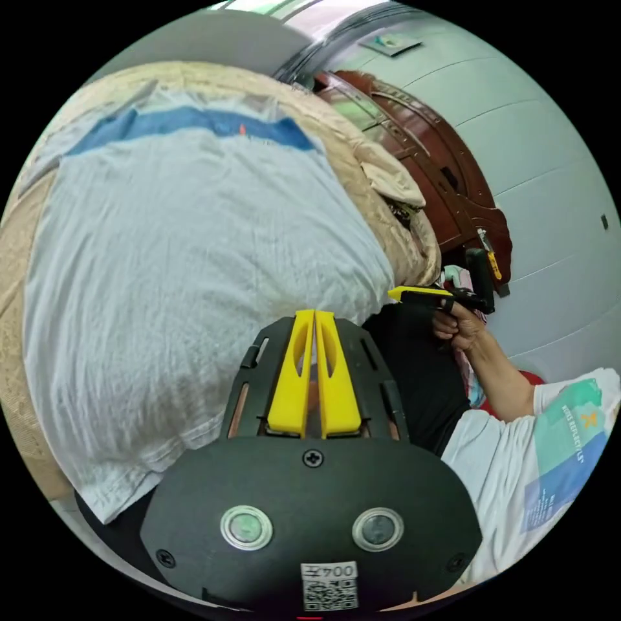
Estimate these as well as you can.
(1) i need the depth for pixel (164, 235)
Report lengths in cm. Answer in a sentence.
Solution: Pixel (164, 235) has a depth from the camera of 15.7 centimeters.
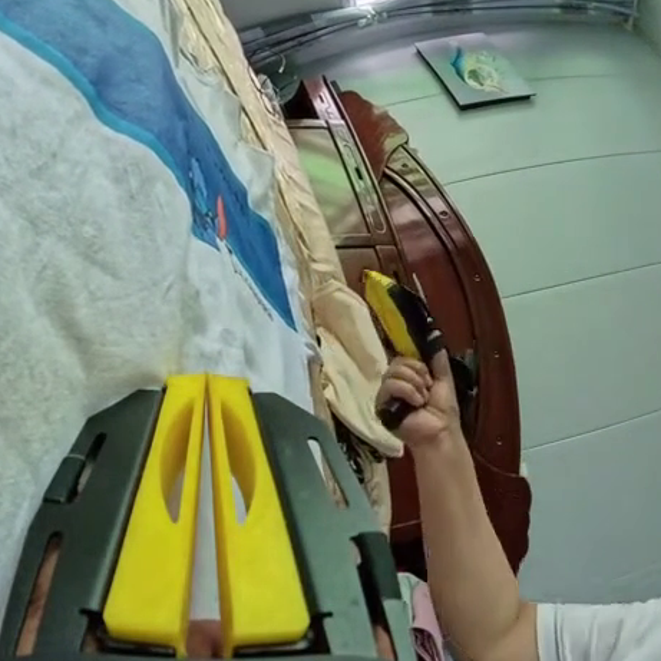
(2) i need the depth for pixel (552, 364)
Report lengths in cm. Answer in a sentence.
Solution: Pixel (552, 364) has a depth from the camera of 190.2 centimeters.
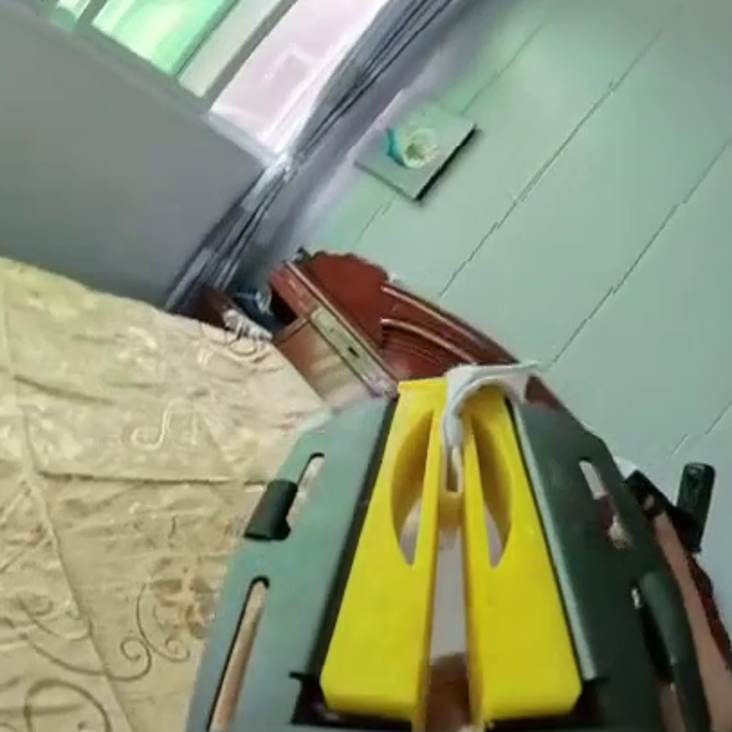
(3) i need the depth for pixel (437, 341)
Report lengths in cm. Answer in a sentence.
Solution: Pixel (437, 341) has a depth from the camera of 257.1 centimeters.
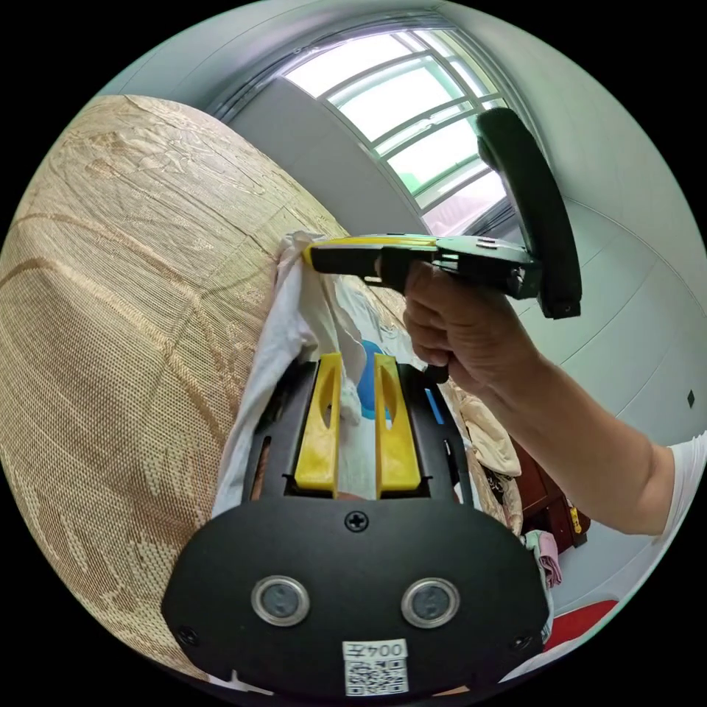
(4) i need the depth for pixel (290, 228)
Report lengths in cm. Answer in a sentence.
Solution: Pixel (290, 228) has a depth from the camera of 58.2 centimeters.
